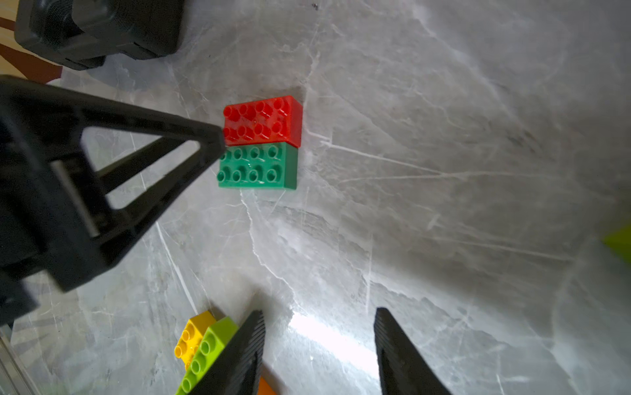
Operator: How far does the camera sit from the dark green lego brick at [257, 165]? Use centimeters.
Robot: 17.1 cm
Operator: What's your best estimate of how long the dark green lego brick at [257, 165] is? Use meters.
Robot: 0.067 m
